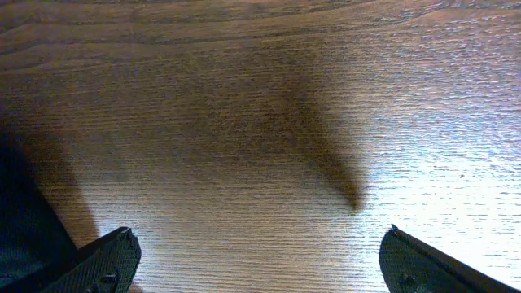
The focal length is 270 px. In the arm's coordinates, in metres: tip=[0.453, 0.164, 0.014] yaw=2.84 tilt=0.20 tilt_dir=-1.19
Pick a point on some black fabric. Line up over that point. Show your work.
Black fabric: at (37, 244)
Spot straight below the gripper: (264, 210)
Offset right in the image ≈ -0.115 m
Offset up in the image ≈ -0.025 m
Image right, in the arm's axes = (cos(yaw), sin(yaw)) = (cos(2.84), sin(2.84)) = (-0.955, 0.297)
Image up, in the arm's axes = (-sin(yaw), cos(yaw)) = (-0.297, -0.955)
Move = offset right × image right + offset up × image up = -0.115 × (-0.955, 0.297) + (-0.025) × (-0.297, -0.955) = (0.117, -0.010) m
Target = tip + move = (0.453, 0.164) + (0.117, -0.010) = (0.570, 0.154) m
Length of the move = √(0.117² + (-0.010)²) = 0.117 m
Lined up already (within 0.02 m)? 0.117 ≥ 0.02, so no
